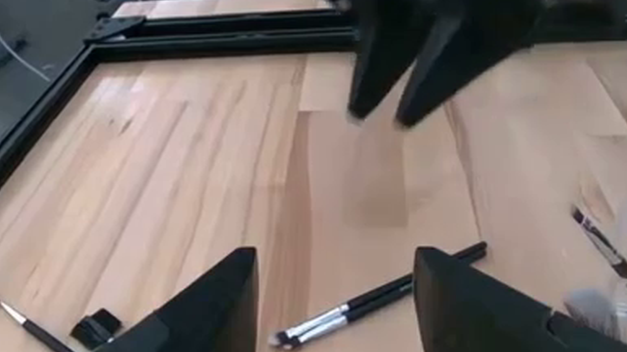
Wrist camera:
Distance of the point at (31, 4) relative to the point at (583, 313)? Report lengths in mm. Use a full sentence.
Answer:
The point at (583, 313) and the point at (31, 4) are 3515 mm apart.
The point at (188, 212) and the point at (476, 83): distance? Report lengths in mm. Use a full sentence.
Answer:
Measured in 3D, the distance from the point at (188, 212) to the point at (476, 83) is 301 mm.
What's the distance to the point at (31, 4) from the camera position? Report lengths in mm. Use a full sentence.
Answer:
The depth of the point at (31, 4) is 3087 mm.
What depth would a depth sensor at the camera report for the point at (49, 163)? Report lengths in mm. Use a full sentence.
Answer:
From where the picture was taken, the point at (49, 163) is about 463 mm away.
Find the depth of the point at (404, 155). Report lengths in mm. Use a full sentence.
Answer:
Along the camera's viewing axis, the point at (404, 155) is 438 mm out.
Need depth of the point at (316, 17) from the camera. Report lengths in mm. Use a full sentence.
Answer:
In camera coordinates, the point at (316, 17) has a depth of 617 mm.
